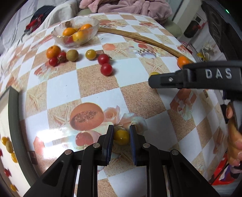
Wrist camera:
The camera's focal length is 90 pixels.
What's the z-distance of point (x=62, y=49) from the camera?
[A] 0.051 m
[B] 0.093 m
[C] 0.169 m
[C]
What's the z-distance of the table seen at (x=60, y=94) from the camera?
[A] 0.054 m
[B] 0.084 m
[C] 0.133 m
[C]
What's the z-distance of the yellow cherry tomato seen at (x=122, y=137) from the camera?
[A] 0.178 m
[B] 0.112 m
[B]
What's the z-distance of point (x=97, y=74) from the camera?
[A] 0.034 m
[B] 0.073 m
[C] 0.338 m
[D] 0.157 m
[D]
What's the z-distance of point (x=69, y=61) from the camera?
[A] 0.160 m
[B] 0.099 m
[A]
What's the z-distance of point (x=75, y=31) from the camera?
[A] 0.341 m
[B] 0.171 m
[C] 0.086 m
[B]
